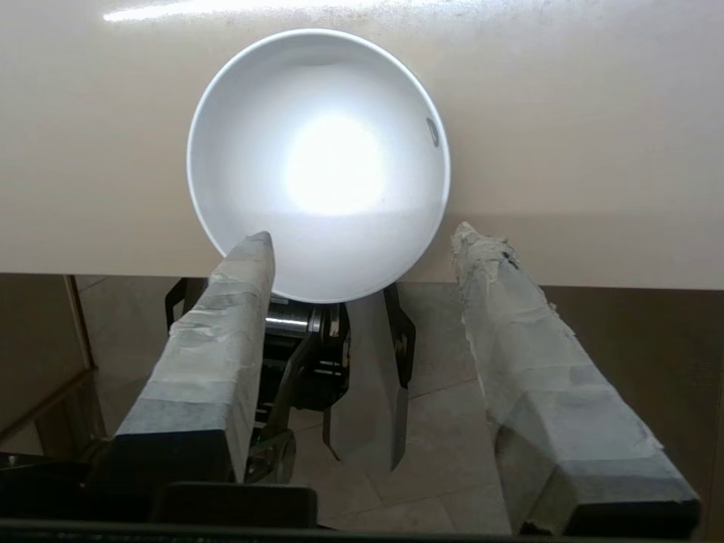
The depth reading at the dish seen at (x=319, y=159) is 253 millimeters.
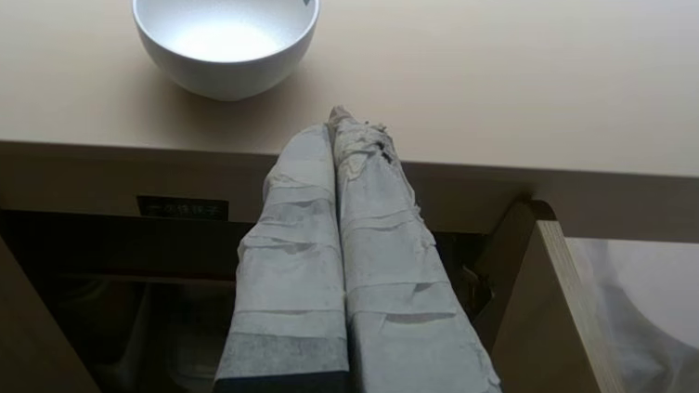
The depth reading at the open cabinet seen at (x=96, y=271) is 796 millimeters.
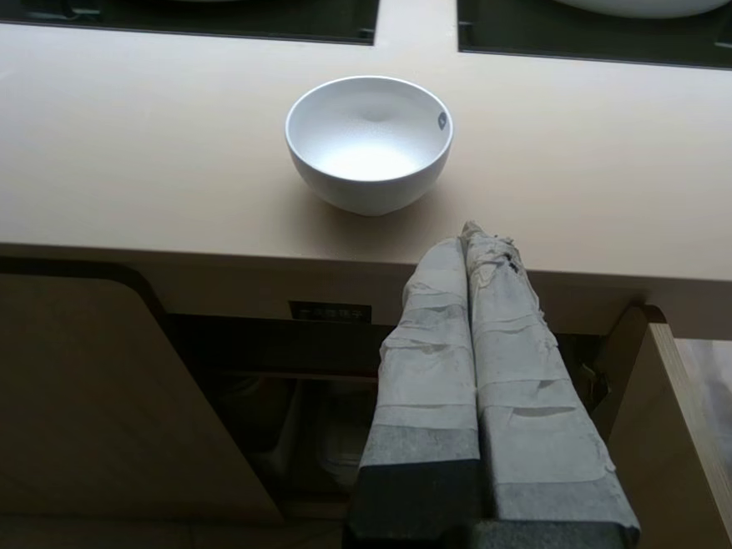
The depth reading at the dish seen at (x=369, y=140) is 427 millimeters.
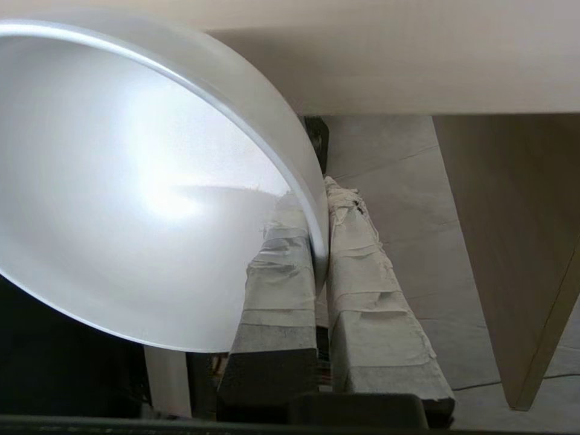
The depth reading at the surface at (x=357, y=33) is 180 millimeters.
